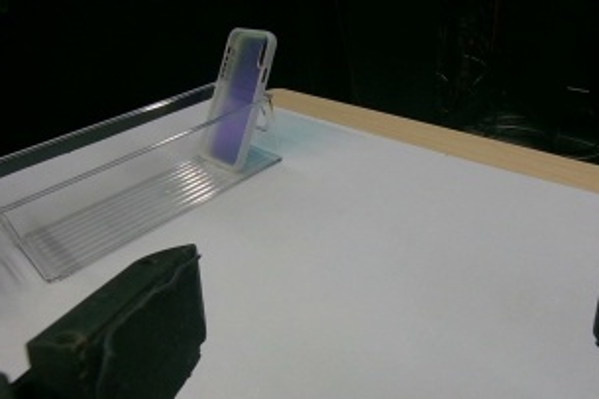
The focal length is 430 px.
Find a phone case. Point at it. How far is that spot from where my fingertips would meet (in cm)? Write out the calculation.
Where the fingertips would meet: at (394, 260), depth: about 11.2 cm
Phone case: at (252, 44), depth: about 44.6 cm
Forward = object depth - fingertip depth = 44.6 - 11.2 = 33.4 cm
Right of the fingertips: about -12.2 cm
Down from the fingertips: about -20.7 cm
Distance = sqrt(forward^2 + right^2 + down^2) = sqrt(33.4^2 + (-12.2)^2 + (-20.7)^2) = 41.1 cm
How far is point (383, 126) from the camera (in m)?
0.572
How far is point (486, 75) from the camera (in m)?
1.901
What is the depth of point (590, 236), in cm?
33.2
